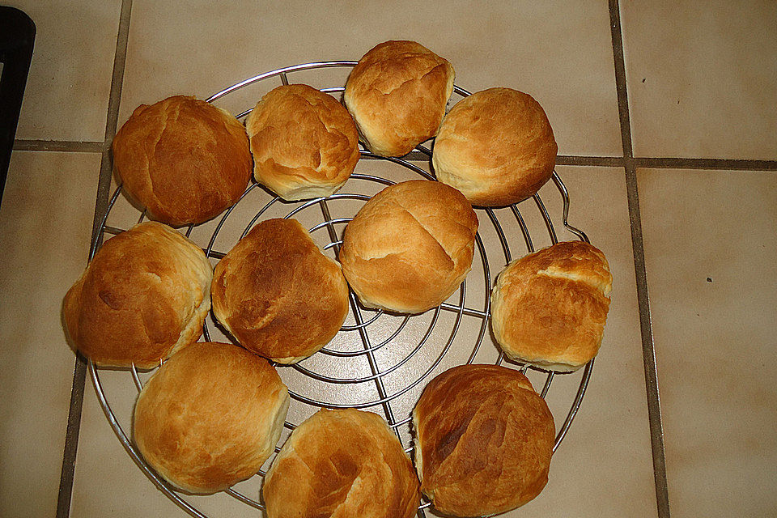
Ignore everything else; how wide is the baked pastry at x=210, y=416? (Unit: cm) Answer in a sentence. The baked pastry at x=210, y=416 has a width of 9.2 cm.
